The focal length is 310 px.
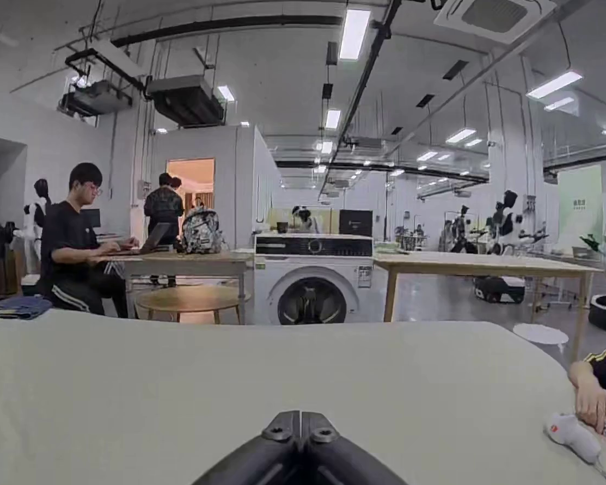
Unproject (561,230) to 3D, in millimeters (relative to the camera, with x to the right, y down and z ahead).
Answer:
(4287, -337, 4009)

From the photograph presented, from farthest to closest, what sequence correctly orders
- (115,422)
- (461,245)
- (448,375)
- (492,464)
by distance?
(461,245), (448,375), (115,422), (492,464)

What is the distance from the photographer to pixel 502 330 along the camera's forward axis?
3.030 ft

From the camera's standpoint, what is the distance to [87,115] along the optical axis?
5187mm

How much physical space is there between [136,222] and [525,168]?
8.318m

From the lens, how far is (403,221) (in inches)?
322.13

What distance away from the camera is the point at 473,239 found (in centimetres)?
619.0

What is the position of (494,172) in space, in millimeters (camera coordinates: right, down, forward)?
(4238, -1665, 5989)

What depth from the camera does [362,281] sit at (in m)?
1.515

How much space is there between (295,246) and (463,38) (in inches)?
268.34

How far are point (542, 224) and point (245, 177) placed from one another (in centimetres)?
647.9

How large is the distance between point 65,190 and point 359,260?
559.5 centimetres

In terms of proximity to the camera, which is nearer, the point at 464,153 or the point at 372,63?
the point at 372,63

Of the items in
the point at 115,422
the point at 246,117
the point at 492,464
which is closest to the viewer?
the point at 492,464

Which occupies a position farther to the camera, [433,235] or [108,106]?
[433,235]

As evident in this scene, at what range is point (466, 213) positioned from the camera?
6477 mm

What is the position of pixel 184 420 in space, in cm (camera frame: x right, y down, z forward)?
(-20.4, 29.8, 44.1)

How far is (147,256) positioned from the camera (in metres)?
1.632

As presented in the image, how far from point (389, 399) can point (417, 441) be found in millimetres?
138

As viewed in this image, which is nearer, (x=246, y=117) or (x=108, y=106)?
(x=108, y=106)

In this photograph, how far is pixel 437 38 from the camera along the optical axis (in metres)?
5.487

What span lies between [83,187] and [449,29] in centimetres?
688.2

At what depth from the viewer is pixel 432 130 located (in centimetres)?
830.7
